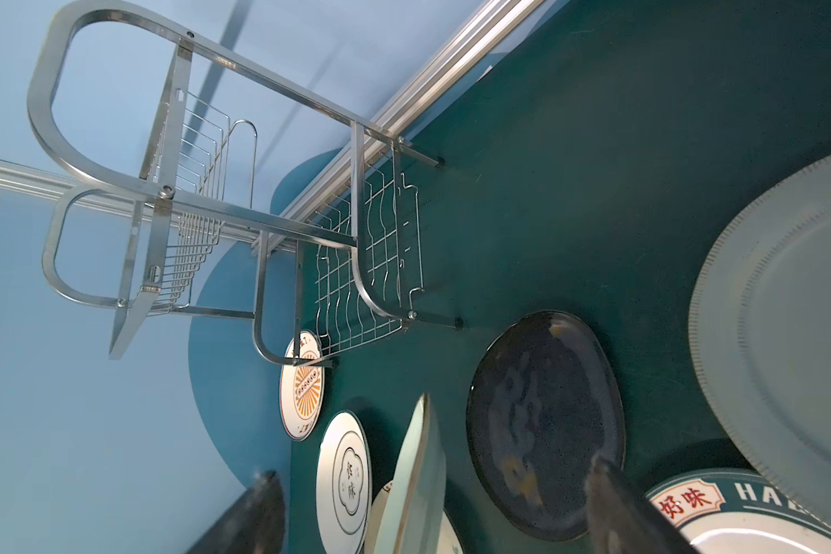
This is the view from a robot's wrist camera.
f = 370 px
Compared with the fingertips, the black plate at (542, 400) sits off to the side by five inches to the right.
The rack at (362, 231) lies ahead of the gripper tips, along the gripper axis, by thirteen inches.
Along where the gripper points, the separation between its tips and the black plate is eight inches.
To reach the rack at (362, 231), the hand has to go left.
